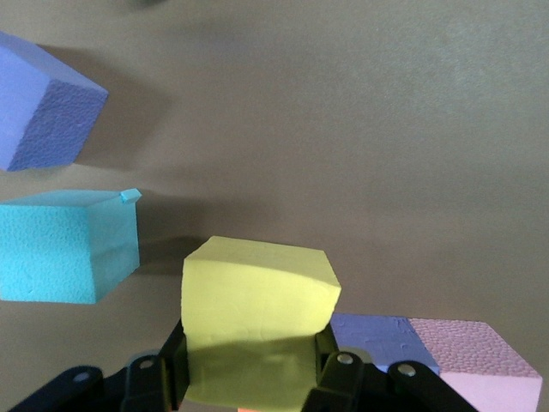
> Which lies at a shorter distance from the camera: the yellow block @ column 256, row 313 or pixel column 25, row 339?
yellow block @ column 256, row 313
> Which lies at a shorter distance from the camera: pixel column 211, row 269 or pixel column 388, row 51?
pixel column 211, row 269
> Which lies at a shorter distance from the camera: pixel column 535, row 303 or pixel column 485, row 33?
pixel column 485, row 33
> In this picture, how far from the camera is pixel column 205, row 199? In cm, please.
24.2
> What's the z-distance of pixel column 92, row 73 from the camera? In cm, please.
22.8
> Any idea how far pixel column 205, row 199 is from pixel column 388, row 51? In cm, please.
16.0
> Pixel column 25, row 339 to the yellow block @ column 256, row 313, how far? In cm, please.
25.6
